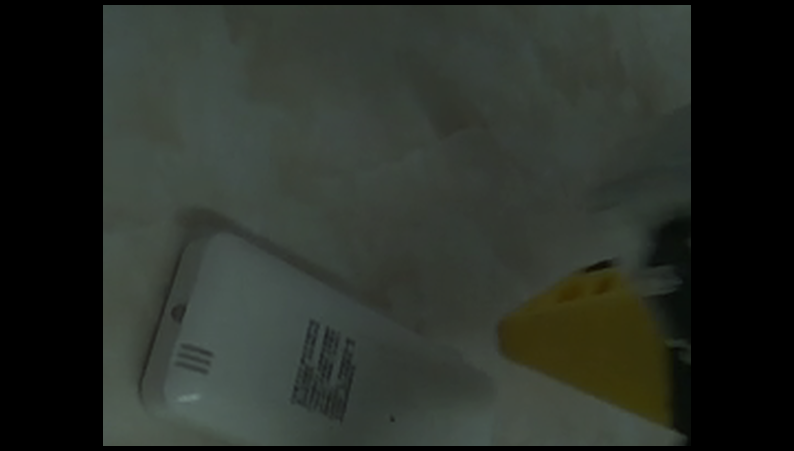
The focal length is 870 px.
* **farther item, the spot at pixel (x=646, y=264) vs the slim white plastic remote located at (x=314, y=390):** the slim white plastic remote located at (x=314, y=390)
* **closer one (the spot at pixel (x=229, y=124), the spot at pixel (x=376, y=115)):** the spot at pixel (x=229, y=124)
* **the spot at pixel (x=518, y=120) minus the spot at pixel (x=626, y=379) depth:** 9.6 cm
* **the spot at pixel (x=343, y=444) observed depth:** 25.1 cm
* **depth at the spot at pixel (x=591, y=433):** 36.9 cm
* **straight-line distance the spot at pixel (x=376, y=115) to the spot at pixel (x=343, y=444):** 12.1 cm
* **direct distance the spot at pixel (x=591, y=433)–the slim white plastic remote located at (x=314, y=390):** 16.7 cm
